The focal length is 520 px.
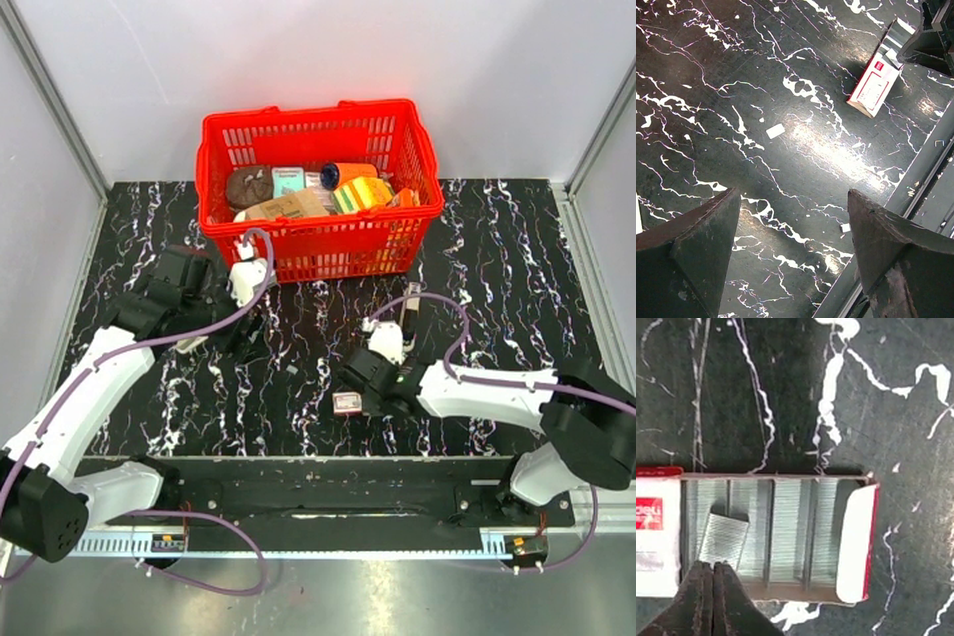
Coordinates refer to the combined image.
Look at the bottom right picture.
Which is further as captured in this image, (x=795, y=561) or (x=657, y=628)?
(x=795, y=561)

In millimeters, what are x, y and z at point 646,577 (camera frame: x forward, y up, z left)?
(153, -31, 46)

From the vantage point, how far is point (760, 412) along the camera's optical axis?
6.15 inches

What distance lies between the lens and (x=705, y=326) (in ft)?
0.488

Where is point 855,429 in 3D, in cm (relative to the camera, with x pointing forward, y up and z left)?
(16.1, 1.4, -1.8)

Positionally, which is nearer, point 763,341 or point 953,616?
point 763,341

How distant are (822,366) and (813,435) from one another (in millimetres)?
20

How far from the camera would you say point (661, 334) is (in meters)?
0.148

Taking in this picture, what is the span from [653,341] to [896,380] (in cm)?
7.2

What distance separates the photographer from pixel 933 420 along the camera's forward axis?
0.163 m

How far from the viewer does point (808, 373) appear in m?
0.155

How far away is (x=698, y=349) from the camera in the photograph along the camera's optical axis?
5.91 inches

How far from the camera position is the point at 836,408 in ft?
0.520

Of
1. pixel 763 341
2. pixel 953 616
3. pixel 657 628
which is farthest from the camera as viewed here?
pixel 953 616

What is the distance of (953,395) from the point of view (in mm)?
161

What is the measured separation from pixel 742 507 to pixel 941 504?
0.063 m

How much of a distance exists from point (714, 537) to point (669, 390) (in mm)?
46

